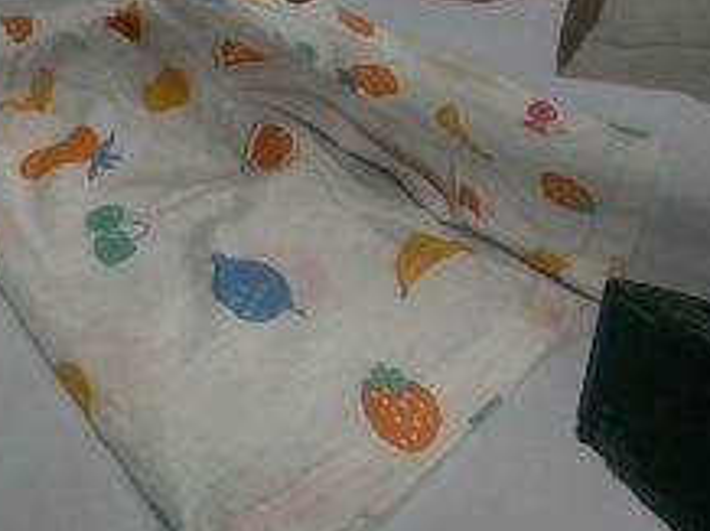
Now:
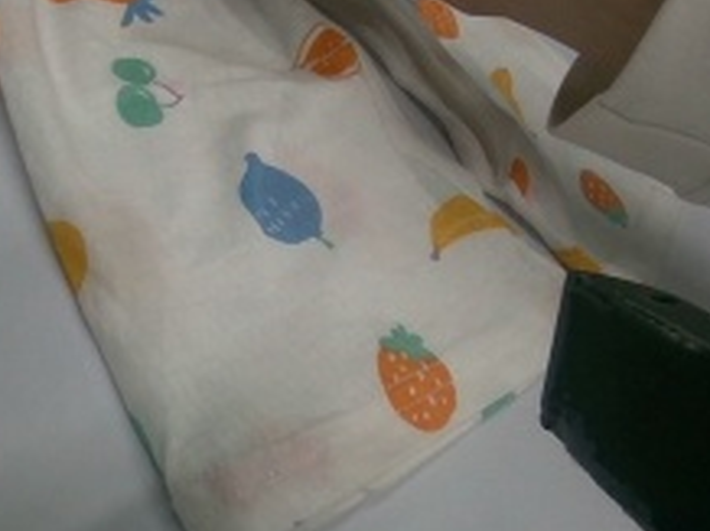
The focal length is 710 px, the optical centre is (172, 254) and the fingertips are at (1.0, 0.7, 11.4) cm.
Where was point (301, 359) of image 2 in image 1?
[290, 417]
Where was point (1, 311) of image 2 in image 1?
[29, 446]
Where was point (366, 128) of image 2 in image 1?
[317, 201]
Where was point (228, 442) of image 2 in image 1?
[233, 503]
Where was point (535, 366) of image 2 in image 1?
[517, 367]
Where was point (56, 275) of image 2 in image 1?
[72, 406]
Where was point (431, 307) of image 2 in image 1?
[406, 341]
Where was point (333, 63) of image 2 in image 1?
[274, 154]
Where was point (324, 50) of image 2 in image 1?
[264, 145]
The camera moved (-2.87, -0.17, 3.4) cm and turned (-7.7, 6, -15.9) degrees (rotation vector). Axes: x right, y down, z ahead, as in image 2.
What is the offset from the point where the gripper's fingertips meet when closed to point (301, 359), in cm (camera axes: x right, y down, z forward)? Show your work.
Same point in image 1: (290, 417)
Lens distortion: small
With the camera's turn undone = (290, 417) rotated by (7.7, -6, 15.9) degrees = (179, 334)
Disparity in x = 179 - 301 = -122 px
Pixels from centre = 179 - 172 = 7 px
Depth = (focal length * move right - pixels from centre * move ahead) / disparity = (710 * (-2.87) - 7 * 3.4) / (-122) = (-2037.7 - 23.8) / (-122) = -2061.5 / (-122) = 16.9 cm
Right of the camera = (x - centre x) * depth / focal length = (301 - 172) * 16.9 / 710 = 3.1 cm
Down from the camera = (y - centre y) * depth / focal length = (359 - 254) * 16.9 / 710 = 2.5 cm
Offset = (right, down, depth) - fingertips = (3.1, 2.5, 16.9) - (1.0, 0.7, 11.4) = (2.1, 1.8, 5.5) cm
Between the fingers? no
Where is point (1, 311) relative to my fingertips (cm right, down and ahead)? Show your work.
Same point in image 1: (29, 446)
Lens distortion: small
With the camera's turn undone = (29, 446) rotated by (7.7, -6, 15.9) degrees = (-80, 295)
Disparity in x = -80 - 1 = -81 px
Pixels from centre = -80 - 172 = -252 px
Depth = (focal length * move right - pixels from centre * move ahead) / disparity = (710 * (-2.87) - (-252) * 3.4) / (-81) = (-2037.7 - (-856.8)) / (-81) = -1180.9 / (-81) = 14.6 cm
Right of the camera = (x - centre x) * depth / focal length = (1 - 172) * 14.6 / 710 = -3.5 cm
Down from the camera = (y - centre y) * depth / focal length = (311 - 254) * 14.6 / 710 = 1.2 cm
Offset = (right, down, depth) - fingertips = (-3.5, 1.2, 14.6) - (1.0, 0.7, 11.4) = (-4.5, 0.5, 3.2) cm
Between the fingers? no
